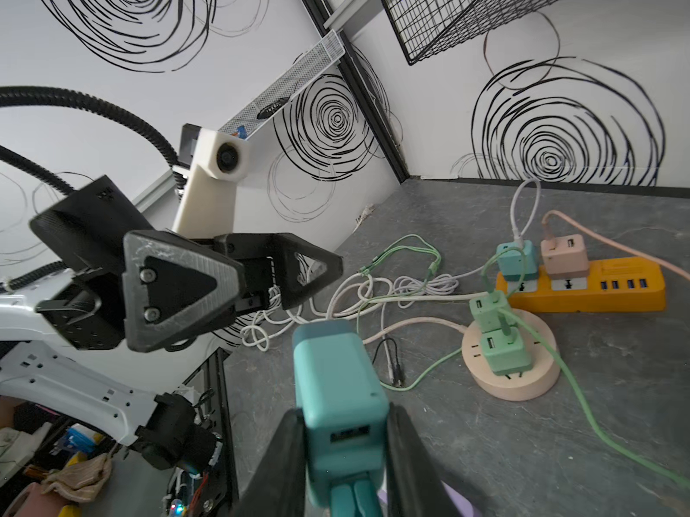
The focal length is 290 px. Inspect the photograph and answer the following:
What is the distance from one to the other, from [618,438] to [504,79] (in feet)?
1.684

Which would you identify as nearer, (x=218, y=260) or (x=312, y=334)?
(x=312, y=334)

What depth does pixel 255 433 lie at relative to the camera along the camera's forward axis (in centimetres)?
51.7

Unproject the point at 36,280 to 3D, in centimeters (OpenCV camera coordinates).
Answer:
(-32.6, 2.1, 30.3)

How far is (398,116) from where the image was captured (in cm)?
80.2

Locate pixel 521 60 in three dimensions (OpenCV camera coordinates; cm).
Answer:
(28.8, -30.2, 47.0)

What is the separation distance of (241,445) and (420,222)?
555 millimetres

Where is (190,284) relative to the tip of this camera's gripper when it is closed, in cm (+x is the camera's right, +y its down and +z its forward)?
(-9.4, -3.5, 8.3)

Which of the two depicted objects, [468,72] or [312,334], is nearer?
[312,334]

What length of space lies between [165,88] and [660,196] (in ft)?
2.915

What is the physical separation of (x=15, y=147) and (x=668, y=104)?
1.056 m

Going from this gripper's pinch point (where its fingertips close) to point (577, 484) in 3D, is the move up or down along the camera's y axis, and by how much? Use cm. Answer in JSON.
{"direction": "down", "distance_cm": 13.8}

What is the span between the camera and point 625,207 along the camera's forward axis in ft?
1.343

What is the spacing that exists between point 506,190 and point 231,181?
0.544m

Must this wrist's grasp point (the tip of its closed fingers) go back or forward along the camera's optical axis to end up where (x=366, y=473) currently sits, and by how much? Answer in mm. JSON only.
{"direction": "back", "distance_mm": 30}

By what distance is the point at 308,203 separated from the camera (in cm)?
82.7

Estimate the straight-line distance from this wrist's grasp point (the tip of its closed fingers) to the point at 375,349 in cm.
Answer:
41.3

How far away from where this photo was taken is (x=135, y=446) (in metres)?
0.437

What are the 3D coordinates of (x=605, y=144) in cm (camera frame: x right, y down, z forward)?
(40.6, -16.6, 45.1)

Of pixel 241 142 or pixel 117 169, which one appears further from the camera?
pixel 117 169

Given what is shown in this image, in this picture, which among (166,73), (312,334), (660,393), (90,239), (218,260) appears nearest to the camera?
(312,334)

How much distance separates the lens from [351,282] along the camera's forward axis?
2.183ft

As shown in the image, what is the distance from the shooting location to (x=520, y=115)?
0.528m

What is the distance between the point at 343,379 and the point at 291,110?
78.2 centimetres

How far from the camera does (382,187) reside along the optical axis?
91.3 cm

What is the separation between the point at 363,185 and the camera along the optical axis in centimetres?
88.4

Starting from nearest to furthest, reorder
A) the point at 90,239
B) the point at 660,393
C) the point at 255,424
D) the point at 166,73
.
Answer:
the point at 90,239 → the point at 660,393 → the point at 255,424 → the point at 166,73
